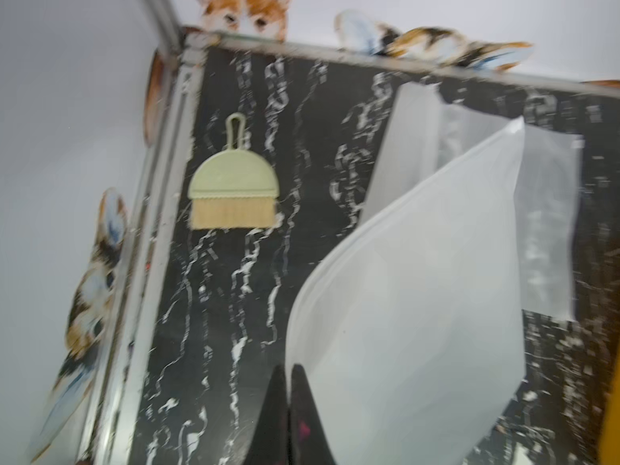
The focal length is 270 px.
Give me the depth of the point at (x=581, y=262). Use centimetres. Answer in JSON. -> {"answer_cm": 39.9}
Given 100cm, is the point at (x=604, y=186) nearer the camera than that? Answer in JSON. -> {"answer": true}
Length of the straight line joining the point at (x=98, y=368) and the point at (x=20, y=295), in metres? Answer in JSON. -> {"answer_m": 0.129}
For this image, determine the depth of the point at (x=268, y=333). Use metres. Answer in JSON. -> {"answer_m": 0.339}
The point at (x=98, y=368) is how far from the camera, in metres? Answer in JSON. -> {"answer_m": 0.326}
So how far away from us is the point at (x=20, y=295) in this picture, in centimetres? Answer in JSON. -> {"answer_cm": 25.2}
